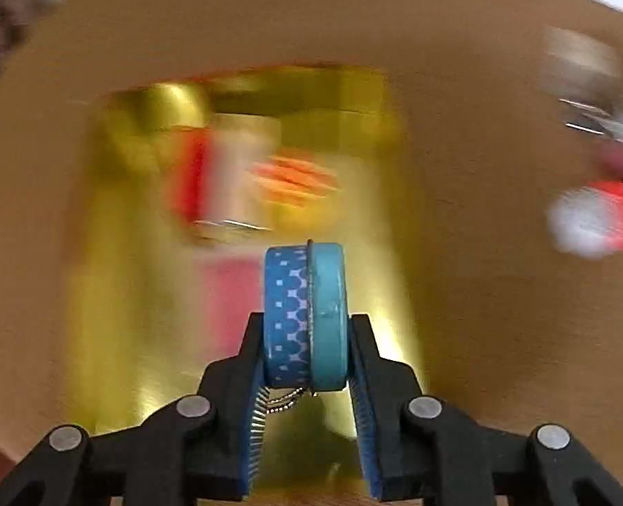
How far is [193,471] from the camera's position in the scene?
0.224 feet

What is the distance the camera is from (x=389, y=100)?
0.965ft

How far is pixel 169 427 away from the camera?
0.243ft

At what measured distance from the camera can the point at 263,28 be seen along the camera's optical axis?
0.336m

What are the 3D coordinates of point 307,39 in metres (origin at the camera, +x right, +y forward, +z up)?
(-0.003, 0.327, 0.178)

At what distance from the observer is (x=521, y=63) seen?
12.05 inches

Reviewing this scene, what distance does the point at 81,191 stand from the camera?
0.280 m

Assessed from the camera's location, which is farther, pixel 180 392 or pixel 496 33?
pixel 496 33

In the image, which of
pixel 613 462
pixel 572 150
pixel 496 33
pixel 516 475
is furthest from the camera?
pixel 496 33

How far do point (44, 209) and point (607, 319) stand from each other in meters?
0.399

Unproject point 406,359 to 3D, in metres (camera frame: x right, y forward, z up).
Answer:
(0.052, 0.226, -0.059)

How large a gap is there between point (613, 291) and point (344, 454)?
196 mm

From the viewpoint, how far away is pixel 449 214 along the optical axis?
257 mm

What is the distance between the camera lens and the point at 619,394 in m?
0.204

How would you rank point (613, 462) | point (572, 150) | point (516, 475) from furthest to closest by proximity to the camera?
point (572, 150)
point (613, 462)
point (516, 475)

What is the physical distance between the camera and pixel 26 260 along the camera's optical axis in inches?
10.28

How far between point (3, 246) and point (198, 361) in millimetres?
186

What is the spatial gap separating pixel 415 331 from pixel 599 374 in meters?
0.123

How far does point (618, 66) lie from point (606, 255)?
21.4cm

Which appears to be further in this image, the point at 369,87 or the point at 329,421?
the point at 369,87

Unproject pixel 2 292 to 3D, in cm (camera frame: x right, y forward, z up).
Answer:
(-22.4, 25.2, -3.6)

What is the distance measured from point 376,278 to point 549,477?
0.613 feet
